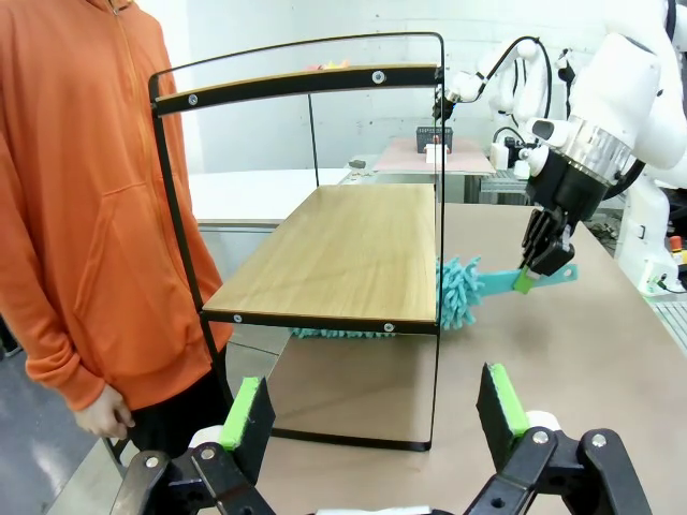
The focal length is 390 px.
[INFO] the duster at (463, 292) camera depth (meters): 0.478
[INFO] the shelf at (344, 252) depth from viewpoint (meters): 0.407
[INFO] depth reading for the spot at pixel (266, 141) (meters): 2.605
